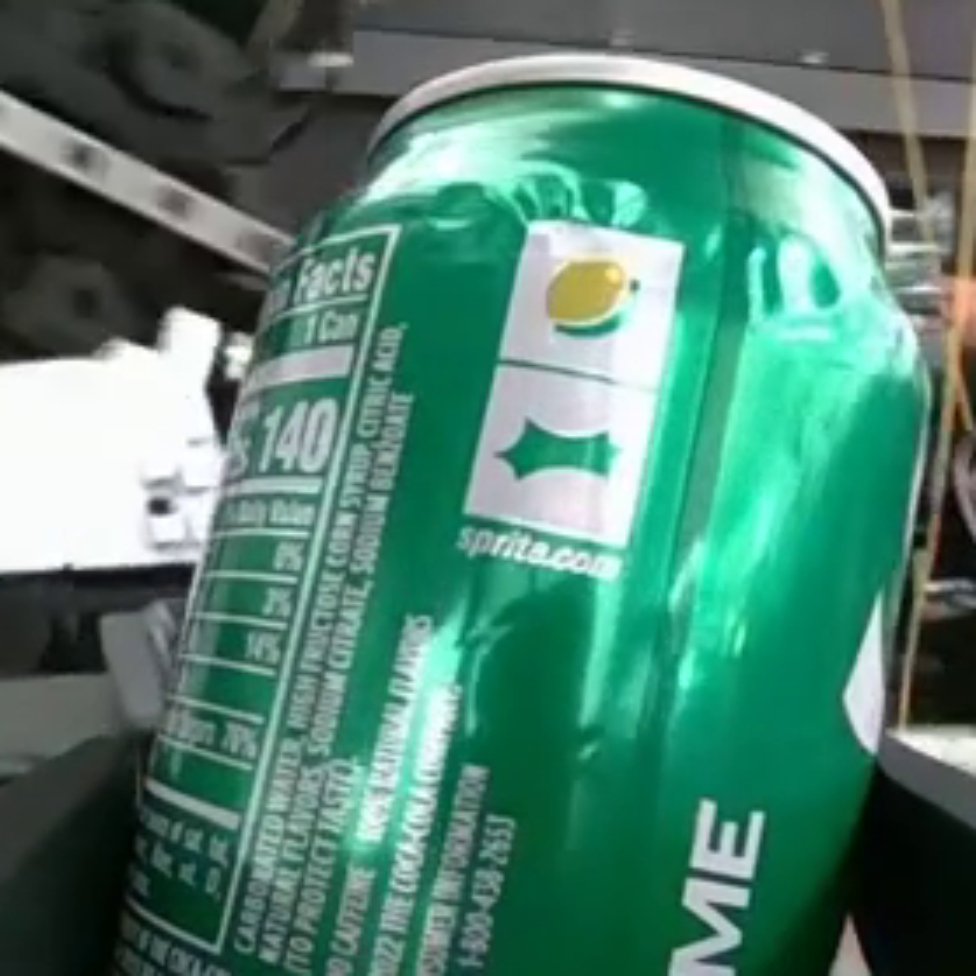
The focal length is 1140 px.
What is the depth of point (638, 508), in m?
0.078
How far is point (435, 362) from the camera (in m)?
0.082
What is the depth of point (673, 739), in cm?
7.7
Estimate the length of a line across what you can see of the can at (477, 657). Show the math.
Real span ≈ 5.5 cm
Edge pixels: (188, 604), (880, 731)
Span in pixels = √((880 − 188)² + (731 − 604)²) = 704 px
